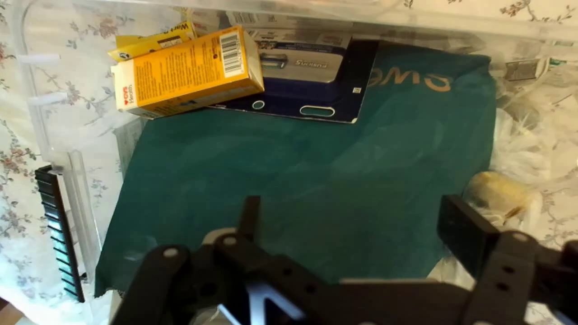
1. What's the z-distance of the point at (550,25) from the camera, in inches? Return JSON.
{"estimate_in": 16.5}
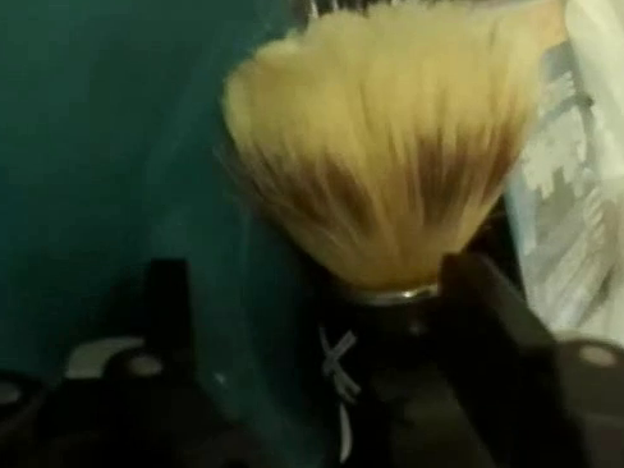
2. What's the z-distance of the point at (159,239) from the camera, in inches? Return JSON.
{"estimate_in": 5.5}
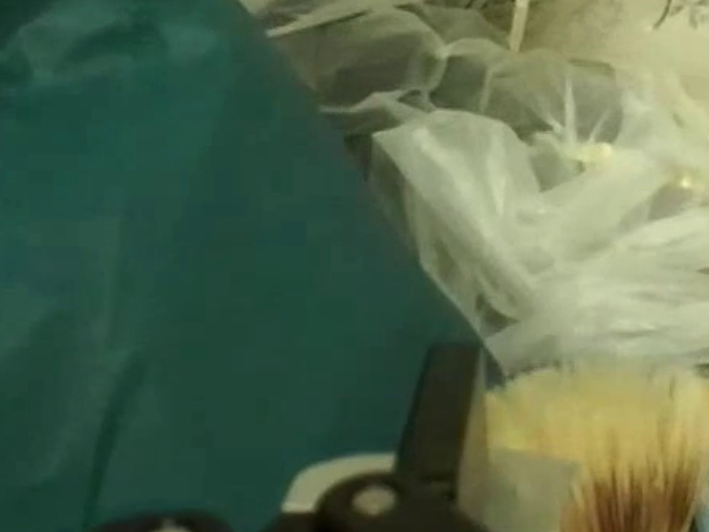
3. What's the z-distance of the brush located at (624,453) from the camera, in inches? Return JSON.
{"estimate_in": 7.5}
